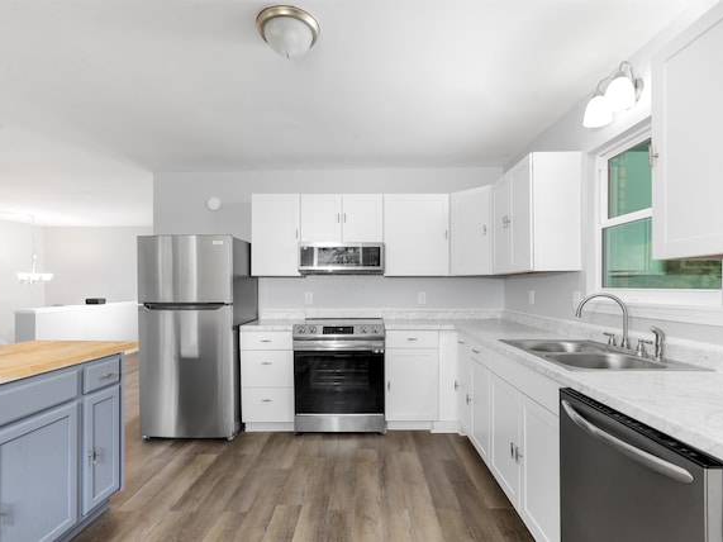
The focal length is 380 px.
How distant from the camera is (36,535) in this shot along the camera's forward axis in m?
1.59

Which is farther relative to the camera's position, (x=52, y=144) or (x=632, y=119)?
(x=52, y=144)

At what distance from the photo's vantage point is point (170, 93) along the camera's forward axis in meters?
2.39

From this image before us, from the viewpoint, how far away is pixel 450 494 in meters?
2.28

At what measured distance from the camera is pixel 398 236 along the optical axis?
352cm

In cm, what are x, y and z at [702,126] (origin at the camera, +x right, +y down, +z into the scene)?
(107, -46, 120)

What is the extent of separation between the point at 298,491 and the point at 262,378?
3.66 feet

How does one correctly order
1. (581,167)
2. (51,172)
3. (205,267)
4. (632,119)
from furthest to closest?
(51,172) > (205,267) > (581,167) > (632,119)

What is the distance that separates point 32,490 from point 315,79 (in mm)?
2368

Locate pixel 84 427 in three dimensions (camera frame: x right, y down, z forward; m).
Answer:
(-1.34, 0.76, 1.86)

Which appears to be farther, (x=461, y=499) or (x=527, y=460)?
(x=461, y=499)

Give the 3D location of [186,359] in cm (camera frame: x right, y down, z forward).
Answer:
(-141, 71, 311)

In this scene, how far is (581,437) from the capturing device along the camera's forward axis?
4.33 ft

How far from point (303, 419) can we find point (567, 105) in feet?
9.98

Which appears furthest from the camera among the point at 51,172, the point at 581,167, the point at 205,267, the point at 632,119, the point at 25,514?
the point at 51,172

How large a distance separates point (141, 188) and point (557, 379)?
16.6 ft

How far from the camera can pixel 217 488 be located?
2.40 meters

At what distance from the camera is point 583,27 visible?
1.76 m

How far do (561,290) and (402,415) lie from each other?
1.61 metres

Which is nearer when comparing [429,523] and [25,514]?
[25,514]

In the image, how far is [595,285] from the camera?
2376mm

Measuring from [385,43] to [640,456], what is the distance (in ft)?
6.33

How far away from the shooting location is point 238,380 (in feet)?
10.7
